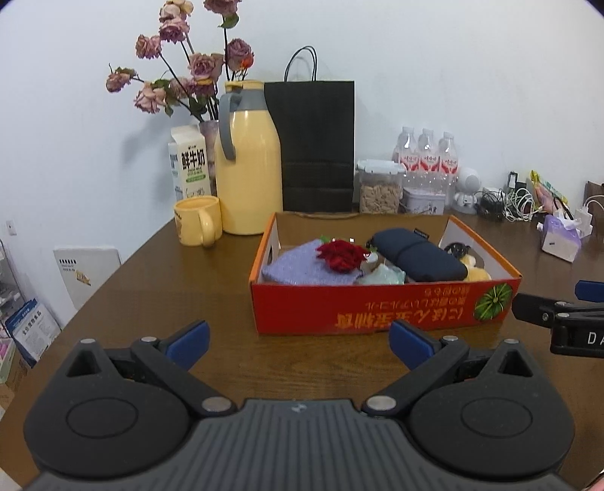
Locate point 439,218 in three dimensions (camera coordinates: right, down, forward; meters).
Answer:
(0.256, -0.062, 0.471)

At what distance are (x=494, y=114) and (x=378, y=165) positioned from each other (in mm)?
472

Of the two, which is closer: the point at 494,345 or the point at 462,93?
the point at 494,345

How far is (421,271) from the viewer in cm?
29.5

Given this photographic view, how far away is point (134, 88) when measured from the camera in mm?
652

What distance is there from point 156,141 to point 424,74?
80.6 cm

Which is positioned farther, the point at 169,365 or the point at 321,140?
the point at 321,140

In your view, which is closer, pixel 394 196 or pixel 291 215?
pixel 291 215

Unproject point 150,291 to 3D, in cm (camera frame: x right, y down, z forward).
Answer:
(-23.0, 6.0, 38.8)

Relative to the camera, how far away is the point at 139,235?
865mm

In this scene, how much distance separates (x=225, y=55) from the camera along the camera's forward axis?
0.472 metres

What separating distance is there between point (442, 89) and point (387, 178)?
0.351 meters

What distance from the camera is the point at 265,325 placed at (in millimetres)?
300

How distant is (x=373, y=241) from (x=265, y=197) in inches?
10.21

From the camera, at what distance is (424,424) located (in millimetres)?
49

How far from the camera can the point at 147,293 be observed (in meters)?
0.383

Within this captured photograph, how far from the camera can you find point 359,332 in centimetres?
30.1

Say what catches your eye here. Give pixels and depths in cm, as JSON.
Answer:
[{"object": "purple cloth", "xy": [302, 266], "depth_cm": 33.3}, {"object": "dark blue pouch", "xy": [415, 255], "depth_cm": 31.9}, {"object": "snack jar", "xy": [379, 191], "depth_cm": 64.5}, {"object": "milk carton", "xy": [189, 166], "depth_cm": 58.9}, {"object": "red flower", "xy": [340, 255], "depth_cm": 31.5}, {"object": "yellow jug", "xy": [247, 159], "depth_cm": 50.7}]
